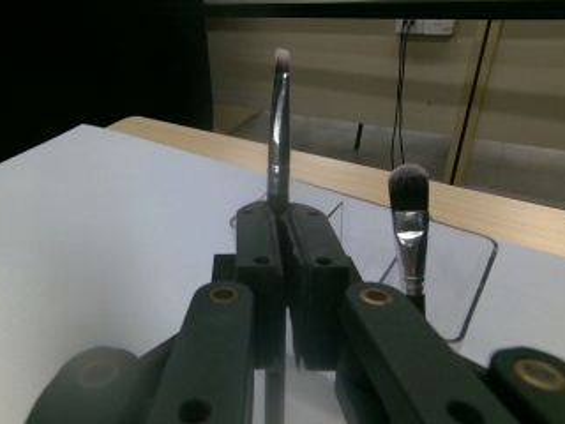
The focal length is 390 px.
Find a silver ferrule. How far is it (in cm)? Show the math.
Pixel: (410, 219)
Opposite edges: (398, 252), (426, 252)
Span in the image = 426 - 398 = 28 px
Real span ≈ 1.4 cm
Depth = focal length × real span / span in the image = 390 × 1.4 / 28 = 19.5 cm
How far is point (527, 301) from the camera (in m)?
0.273
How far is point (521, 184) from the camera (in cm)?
148.3
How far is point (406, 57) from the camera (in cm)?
130.3
